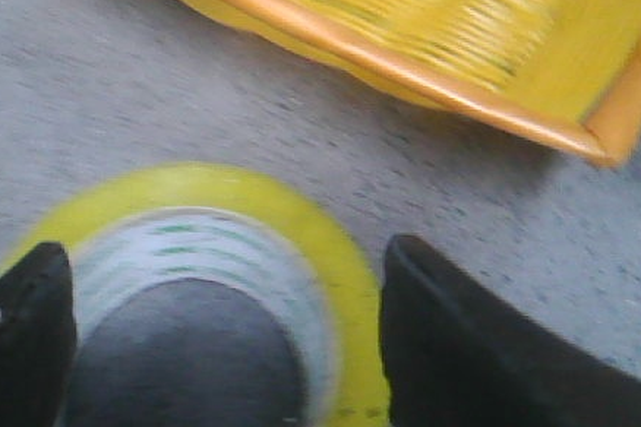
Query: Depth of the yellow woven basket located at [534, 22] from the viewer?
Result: approx. 300 millimeters
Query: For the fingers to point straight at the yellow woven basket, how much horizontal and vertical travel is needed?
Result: right by 131 millimeters and up by 4 millimeters
